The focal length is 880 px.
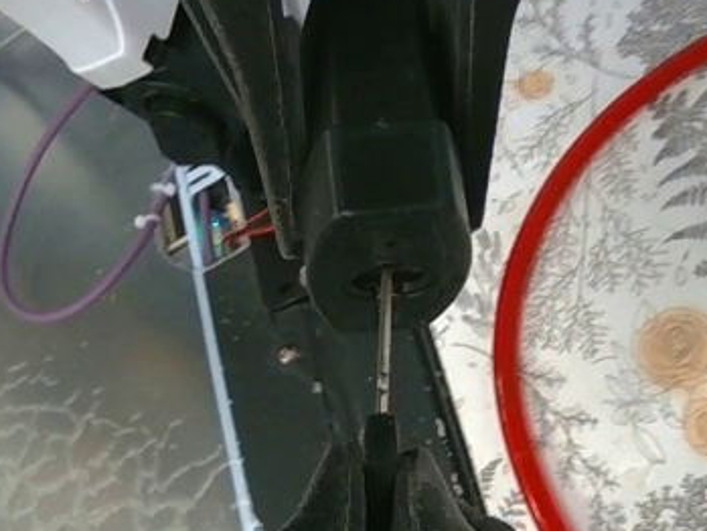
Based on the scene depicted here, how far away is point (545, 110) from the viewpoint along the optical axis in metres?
0.488

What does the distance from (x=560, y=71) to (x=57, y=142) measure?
0.384m

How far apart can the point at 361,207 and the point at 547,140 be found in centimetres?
36.4

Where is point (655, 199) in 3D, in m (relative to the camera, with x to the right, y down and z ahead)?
(0.152, -0.033, 0.438)

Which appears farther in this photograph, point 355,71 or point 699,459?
point 699,459

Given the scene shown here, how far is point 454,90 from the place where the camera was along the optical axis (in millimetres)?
151

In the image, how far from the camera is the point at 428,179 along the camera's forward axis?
0.138m

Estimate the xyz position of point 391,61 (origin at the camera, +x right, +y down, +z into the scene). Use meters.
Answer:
(0.007, -0.033, 0.148)

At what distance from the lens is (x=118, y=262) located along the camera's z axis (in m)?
0.601

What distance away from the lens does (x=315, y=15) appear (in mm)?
156

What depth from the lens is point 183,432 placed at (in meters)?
0.523

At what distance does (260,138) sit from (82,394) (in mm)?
463

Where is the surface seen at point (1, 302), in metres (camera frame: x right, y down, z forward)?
(-0.255, 0.028, 0.644)

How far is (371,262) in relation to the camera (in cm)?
14.7

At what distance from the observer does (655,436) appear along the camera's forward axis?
396 mm

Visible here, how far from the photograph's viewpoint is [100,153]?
651 millimetres

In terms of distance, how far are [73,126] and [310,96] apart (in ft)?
1.860

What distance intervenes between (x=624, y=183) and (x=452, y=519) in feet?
1.231

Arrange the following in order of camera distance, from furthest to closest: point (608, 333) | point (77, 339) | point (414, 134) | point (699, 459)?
point (77, 339) > point (608, 333) > point (699, 459) > point (414, 134)

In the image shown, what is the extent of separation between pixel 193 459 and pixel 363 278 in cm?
39.0

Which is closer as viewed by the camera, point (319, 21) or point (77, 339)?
point (319, 21)

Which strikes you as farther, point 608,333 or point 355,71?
point 608,333

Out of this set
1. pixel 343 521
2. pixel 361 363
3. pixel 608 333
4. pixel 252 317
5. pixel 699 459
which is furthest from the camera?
pixel 252 317
